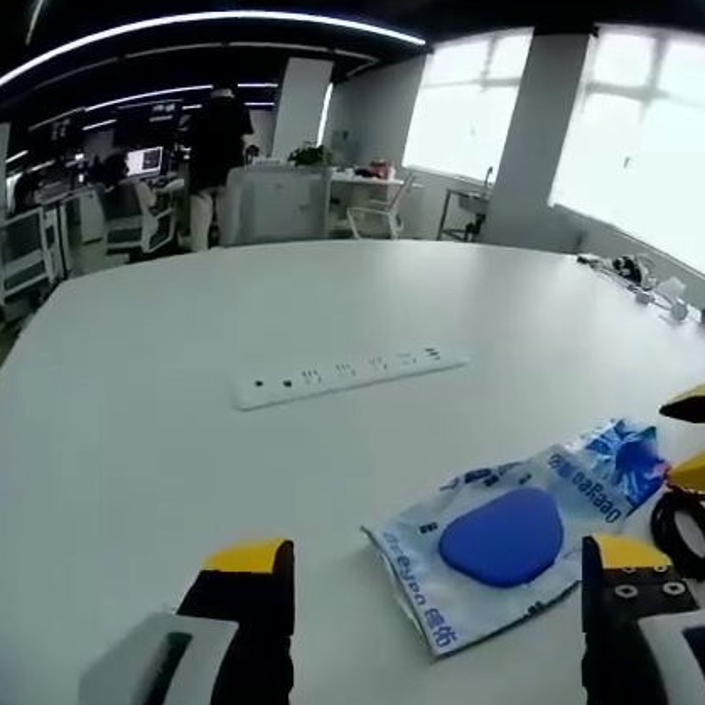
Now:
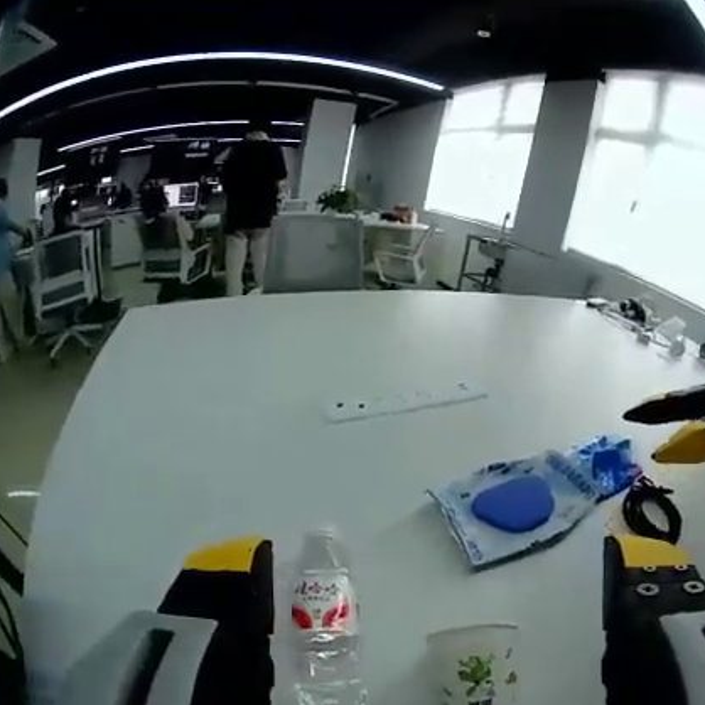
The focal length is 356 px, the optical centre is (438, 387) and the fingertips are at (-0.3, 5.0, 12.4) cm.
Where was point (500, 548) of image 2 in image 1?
[480, 620]
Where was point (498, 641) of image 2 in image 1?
out of view
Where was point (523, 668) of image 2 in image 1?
out of view
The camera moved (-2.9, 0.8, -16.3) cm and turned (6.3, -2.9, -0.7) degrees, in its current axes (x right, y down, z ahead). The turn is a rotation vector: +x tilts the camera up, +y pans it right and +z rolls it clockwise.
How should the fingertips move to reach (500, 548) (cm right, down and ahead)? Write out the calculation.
Same point in image 1: (480, 620)
Lens distortion: too large to triangulate
Depth by eye ≈ 34.5 cm
Right of the camera ≈ 6.5 cm
Down from the camera ≈ 17.1 cm
From the fingertips = (right, down, depth) - fingertips = (6.5, 17.1, 34.5) - (-0.3, 5.0, 12.4) = (6.8, 12.1, 22.1) cm
Would closing now pinch that exact spot? no
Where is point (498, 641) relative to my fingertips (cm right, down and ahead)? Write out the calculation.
Same point in image 1: out of view, so can't triangulate
Depth by eye ≈ 20.6 cm
Right of the camera ≈ 4.3 cm
Down from the camera ≈ 18.4 cm
From the fingertips = (right, down, depth) - fingertips = (4.3, 18.4, 20.6) - (-0.3, 5.0, 12.4) = (4.6, 13.4, 8.2) cm
Would closing now pinch that exact spot? no
